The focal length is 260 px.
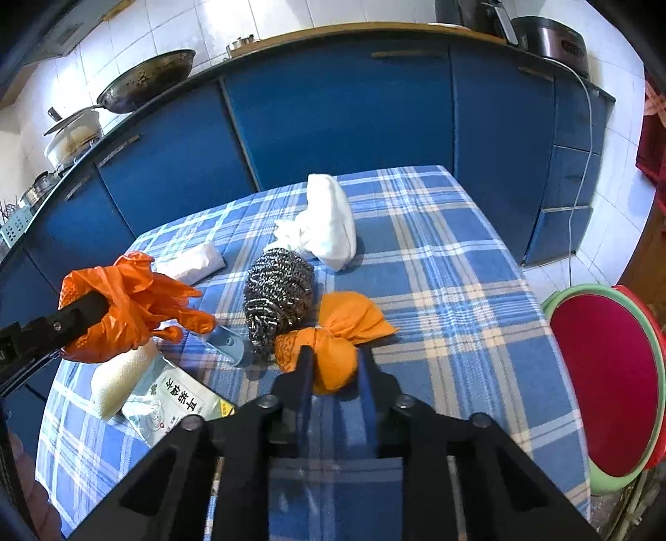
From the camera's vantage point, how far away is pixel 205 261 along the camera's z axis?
217mm

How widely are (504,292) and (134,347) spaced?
238 mm

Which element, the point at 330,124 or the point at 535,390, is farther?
the point at 330,124

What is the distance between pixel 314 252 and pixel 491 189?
631 mm

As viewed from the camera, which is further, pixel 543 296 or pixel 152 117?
pixel 543 296

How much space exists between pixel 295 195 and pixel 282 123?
232mm

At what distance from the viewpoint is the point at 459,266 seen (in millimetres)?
175

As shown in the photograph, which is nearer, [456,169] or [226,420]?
[226,420]

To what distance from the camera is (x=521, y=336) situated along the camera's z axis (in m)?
0.13

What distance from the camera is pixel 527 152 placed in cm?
47.6

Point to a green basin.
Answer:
(577,290)

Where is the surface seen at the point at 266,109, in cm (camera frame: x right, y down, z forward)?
(-12.9, -34.2, 38.7)

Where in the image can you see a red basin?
(604, 382)

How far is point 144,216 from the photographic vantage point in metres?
0.49

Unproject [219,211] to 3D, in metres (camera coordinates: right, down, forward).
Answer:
(-0.170, -0.114, 0.339)

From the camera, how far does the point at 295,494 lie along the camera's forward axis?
96mm

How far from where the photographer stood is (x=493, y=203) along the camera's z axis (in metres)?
0.59

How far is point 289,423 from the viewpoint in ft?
0.24

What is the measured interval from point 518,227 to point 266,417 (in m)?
0.90
